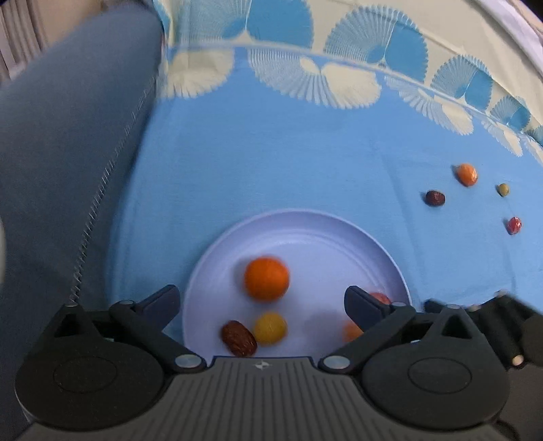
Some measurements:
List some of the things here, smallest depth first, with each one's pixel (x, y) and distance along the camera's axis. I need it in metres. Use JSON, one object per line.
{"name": "brown date", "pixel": [240, 342], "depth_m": 0.180}
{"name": "yellow round fruit", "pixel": [270, 328], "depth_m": 0.183}
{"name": "orange fruit", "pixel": [266, 279], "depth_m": 0.192}
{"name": "red fruit", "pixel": [381, 297], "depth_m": 0.205}
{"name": "purple plate", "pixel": [324, 254], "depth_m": 0.236}
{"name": "brown date", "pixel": [432, 198], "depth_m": 0.288}
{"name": "orange fruit", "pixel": [466, 173], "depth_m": 0.315}

